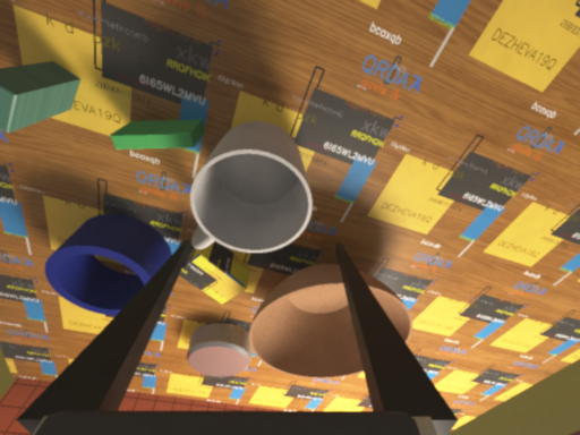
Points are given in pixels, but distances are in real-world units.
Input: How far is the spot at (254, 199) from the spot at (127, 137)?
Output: 11.0cm
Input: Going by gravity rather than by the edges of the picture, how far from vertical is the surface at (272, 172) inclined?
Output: 90 degrees
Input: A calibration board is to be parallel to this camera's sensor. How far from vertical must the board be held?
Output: 55 degrees
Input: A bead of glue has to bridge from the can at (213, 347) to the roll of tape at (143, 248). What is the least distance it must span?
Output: 9.7cm
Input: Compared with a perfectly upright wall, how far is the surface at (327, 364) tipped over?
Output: 20 degrees
